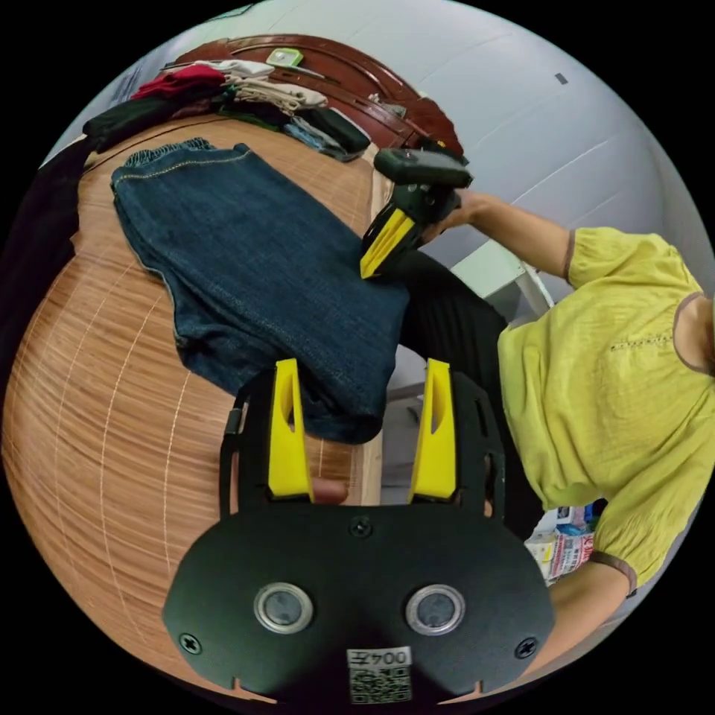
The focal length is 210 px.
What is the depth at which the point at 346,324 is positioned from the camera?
28.1cm

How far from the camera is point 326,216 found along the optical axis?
0.361 meters

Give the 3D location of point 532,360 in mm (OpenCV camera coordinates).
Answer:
(335, -7, 327)

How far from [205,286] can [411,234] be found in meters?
0.274

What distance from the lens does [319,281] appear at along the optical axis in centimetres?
28.8

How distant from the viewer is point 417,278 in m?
0.488

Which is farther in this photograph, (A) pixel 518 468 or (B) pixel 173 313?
(A) pixel 518 468

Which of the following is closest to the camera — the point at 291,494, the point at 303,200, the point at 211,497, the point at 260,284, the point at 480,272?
the point at 291,494

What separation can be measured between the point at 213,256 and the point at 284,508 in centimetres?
29.1

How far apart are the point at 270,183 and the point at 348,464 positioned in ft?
1.717

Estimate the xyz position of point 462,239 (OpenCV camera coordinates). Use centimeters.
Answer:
(92.6, -112.3, 157.2)

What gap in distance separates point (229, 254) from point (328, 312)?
158 mm

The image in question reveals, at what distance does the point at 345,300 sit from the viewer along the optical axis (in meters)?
0.299

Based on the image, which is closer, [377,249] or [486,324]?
[377,249]

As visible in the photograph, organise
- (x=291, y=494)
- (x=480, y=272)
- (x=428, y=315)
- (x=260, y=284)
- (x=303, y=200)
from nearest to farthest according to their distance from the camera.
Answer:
(x=291, y=494) < (x=260, y=284) < (x=303, y=200) < (x=428, y=315) < (x=480, y=272)

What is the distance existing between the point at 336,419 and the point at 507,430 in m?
0.354

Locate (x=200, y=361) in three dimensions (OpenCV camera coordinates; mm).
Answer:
(-159, -3, 176)

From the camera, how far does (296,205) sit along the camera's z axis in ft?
1.086

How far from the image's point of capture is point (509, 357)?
0.380 metres

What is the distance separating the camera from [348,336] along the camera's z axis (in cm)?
27.4

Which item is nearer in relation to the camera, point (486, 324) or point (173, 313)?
point (173, 313)

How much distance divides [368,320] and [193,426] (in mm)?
259

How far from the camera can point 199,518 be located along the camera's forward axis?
130mm
